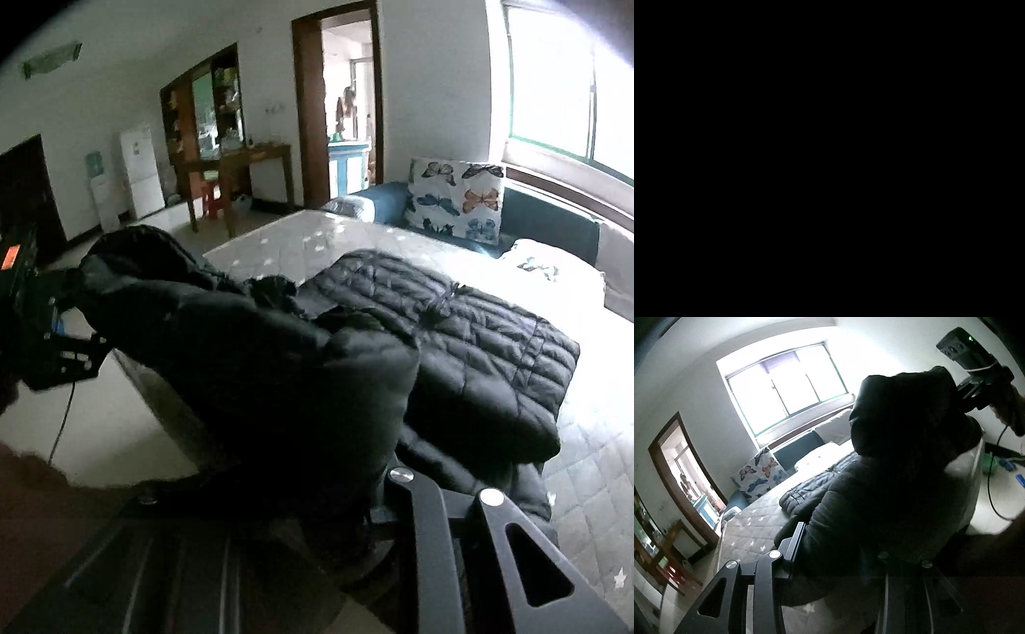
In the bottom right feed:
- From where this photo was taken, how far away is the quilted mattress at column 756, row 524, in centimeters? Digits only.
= 50
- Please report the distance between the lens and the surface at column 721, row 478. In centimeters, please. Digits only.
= 174
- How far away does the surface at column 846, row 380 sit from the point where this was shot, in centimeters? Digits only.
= 271
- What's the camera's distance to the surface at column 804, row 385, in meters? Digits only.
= 2.51
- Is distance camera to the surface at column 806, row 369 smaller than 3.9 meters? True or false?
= true
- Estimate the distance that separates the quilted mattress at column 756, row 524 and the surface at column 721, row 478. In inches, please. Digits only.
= 70
